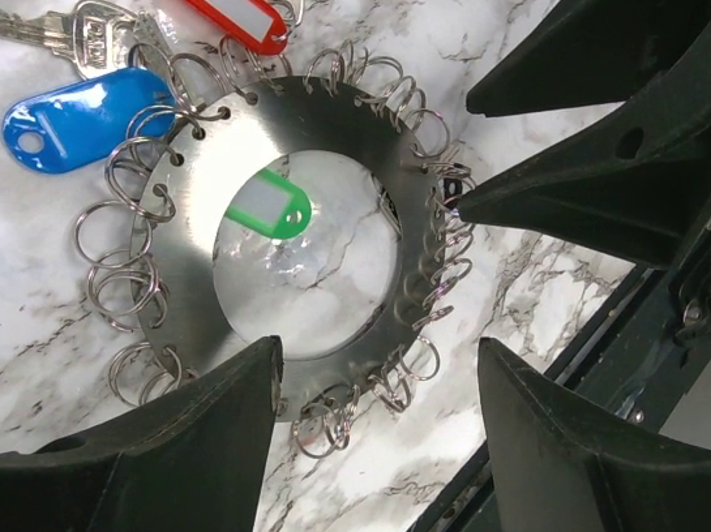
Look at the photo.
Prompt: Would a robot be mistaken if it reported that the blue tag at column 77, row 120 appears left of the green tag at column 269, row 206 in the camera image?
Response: No

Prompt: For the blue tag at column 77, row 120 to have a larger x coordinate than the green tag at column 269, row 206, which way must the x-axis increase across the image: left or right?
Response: Left

